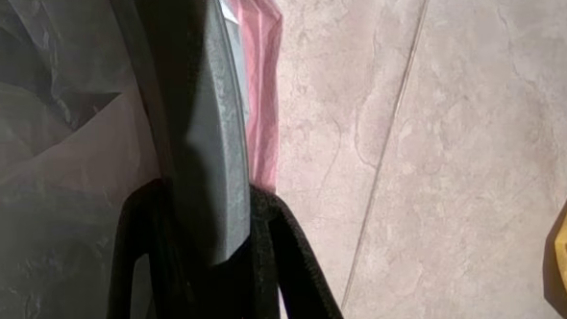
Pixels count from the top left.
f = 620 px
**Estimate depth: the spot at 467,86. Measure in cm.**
Around 45.7cm.

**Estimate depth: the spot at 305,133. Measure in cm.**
Around 41.6cm.

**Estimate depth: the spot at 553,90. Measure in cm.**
Around 48.5cm.

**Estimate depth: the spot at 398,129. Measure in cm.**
Around 44.2cm.

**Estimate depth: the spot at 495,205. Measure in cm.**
Around 48.5cm.

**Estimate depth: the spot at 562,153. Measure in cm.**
Around 49.9cm.

